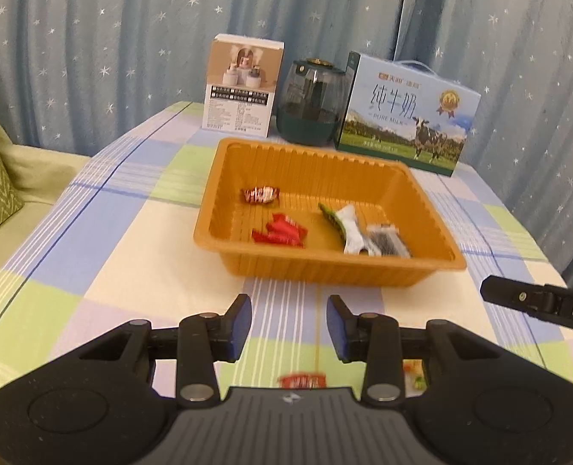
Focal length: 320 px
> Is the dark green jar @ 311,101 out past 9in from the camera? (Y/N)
Y
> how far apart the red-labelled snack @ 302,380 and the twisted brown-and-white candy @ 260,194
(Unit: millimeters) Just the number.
252
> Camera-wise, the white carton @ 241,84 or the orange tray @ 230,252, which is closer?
orange tray
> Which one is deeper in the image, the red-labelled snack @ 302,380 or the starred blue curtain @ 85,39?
starred blue curtain
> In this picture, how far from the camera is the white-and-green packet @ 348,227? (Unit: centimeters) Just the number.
37.9
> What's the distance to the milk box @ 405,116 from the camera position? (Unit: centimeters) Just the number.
57.8
